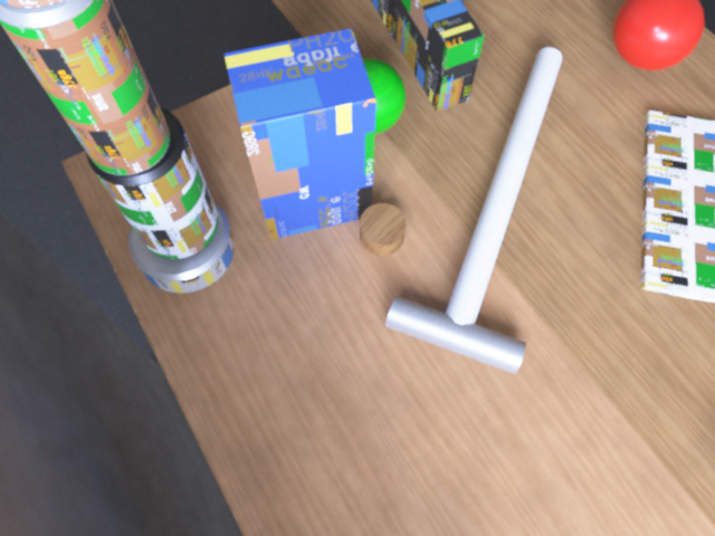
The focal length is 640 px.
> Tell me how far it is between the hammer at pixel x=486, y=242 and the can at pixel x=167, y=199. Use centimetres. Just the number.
26.2
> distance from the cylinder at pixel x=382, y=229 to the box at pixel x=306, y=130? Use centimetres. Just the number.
13.7
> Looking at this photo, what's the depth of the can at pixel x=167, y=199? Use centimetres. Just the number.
43.9
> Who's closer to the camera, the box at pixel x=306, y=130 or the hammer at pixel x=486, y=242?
box
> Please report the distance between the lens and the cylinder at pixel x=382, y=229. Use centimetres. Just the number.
54.7
